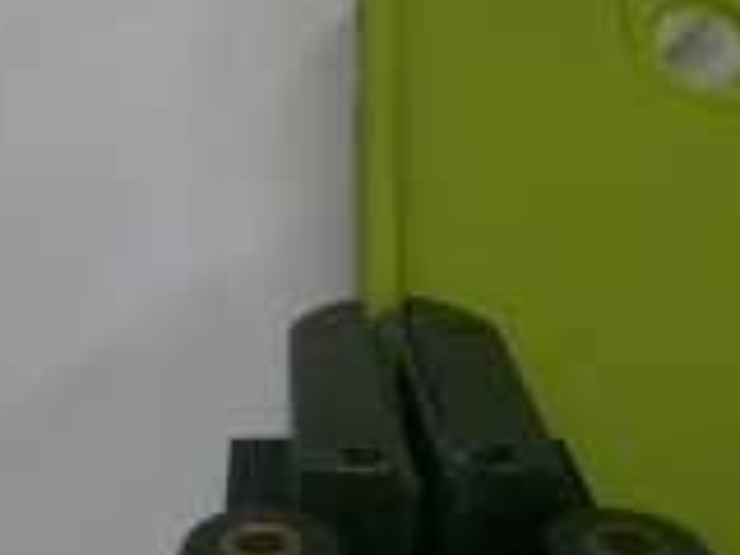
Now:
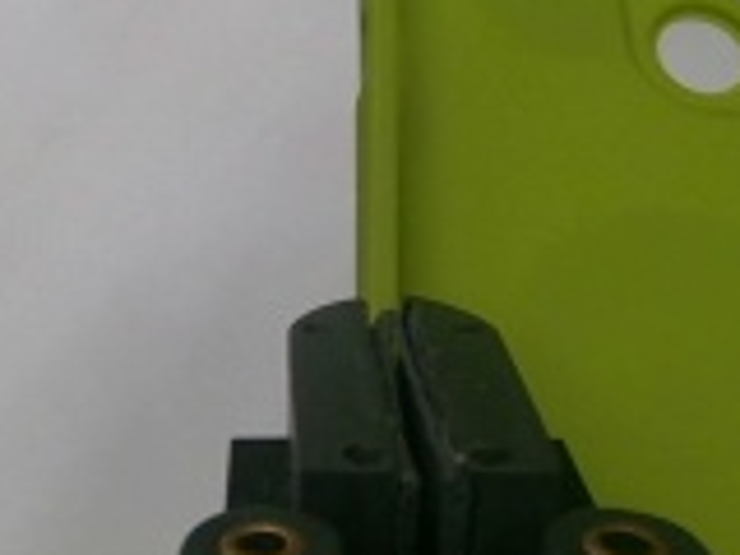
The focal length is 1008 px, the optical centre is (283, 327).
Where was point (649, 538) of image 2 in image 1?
on the gripper
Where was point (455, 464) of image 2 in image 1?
on the gripper
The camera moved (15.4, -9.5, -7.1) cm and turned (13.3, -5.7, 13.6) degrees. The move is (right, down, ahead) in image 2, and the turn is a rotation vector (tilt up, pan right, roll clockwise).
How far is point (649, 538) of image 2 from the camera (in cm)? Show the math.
Match in image 1: it moves with the camera, so can't triangulate
Estimated depth ≈ 7.0 cm
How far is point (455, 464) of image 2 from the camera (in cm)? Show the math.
Match in image 1: it moves with the camera, so can't triangulate
Estimated depth ≈ 7.5 cm
